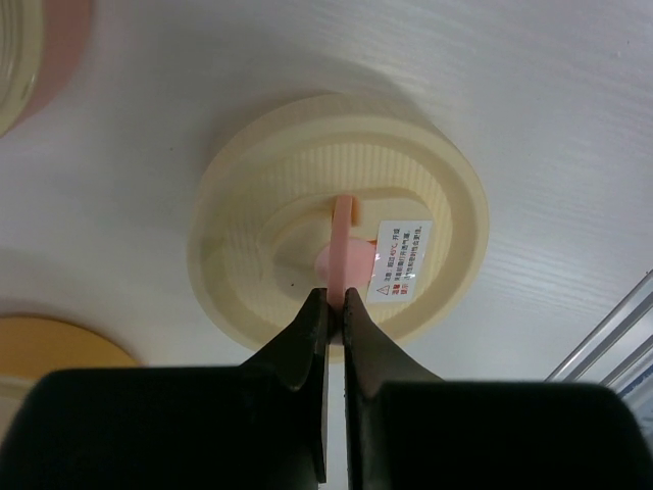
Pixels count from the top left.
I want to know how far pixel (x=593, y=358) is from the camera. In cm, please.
26.4
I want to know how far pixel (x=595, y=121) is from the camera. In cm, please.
16.7
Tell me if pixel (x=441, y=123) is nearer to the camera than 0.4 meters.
yes
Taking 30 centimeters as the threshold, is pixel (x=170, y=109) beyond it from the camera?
no
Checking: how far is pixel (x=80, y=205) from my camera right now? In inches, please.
6.6
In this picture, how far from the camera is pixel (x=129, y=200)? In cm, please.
16.7
